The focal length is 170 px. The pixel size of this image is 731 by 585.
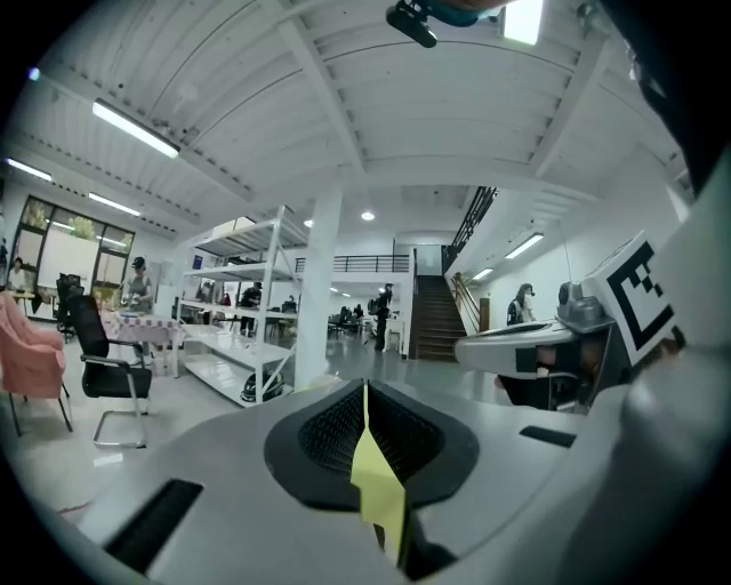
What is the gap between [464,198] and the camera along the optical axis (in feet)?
19.503

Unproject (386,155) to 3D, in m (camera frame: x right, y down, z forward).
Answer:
(0.261, -1.621, 1.697)

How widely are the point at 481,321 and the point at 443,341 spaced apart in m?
0.928

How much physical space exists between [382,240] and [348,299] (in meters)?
3.148

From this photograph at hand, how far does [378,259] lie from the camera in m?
7.545

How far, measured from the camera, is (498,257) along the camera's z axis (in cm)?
390.5

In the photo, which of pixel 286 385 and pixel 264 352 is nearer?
pixel 264 352

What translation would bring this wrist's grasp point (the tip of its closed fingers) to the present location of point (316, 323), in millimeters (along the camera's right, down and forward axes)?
(-489, 246, 1605)

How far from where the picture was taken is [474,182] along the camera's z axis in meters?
1.548

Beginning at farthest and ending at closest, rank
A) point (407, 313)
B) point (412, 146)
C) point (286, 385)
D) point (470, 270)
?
point (470, 270)
point (407, 313)
point (286, 385)
point (412, 146)

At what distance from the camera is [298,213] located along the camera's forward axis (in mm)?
6276

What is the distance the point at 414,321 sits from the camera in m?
3.292

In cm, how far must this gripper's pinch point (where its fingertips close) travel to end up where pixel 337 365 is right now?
301.5

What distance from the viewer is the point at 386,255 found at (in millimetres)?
7542

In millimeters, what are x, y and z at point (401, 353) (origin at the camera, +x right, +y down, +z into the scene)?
(815, 1296, 3640)

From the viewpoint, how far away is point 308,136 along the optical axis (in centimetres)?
145.2

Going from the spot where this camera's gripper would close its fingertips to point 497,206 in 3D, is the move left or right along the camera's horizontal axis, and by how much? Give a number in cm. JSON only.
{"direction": "right", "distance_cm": 216.4}

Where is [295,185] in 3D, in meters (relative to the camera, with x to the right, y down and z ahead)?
(-0.962, -1.524, 2.093)

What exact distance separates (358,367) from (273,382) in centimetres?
157.1

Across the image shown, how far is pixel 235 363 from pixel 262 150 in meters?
3.037

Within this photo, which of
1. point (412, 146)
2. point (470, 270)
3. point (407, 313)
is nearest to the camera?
point (412, 146)

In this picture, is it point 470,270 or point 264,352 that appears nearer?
point 264,352

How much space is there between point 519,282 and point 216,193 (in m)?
6.588

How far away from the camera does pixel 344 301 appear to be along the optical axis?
8.075 m

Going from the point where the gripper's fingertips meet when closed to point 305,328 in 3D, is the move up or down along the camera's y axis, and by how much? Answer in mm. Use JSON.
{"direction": "down", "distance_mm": 291}

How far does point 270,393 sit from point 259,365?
0.399 m

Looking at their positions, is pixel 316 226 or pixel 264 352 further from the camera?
pixel 316 226
